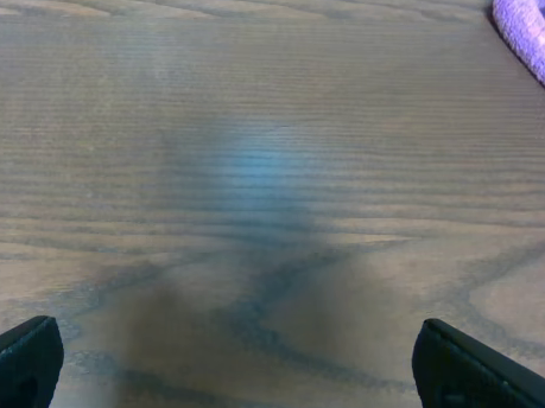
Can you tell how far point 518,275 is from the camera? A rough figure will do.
225 mm
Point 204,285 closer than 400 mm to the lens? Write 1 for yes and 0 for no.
1
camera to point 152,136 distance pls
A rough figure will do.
223 mm
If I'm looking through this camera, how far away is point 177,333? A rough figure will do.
178 mm
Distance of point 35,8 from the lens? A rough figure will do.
253 mm
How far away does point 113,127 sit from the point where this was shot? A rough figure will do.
222 mm
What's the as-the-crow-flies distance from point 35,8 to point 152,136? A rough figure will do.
140 mm
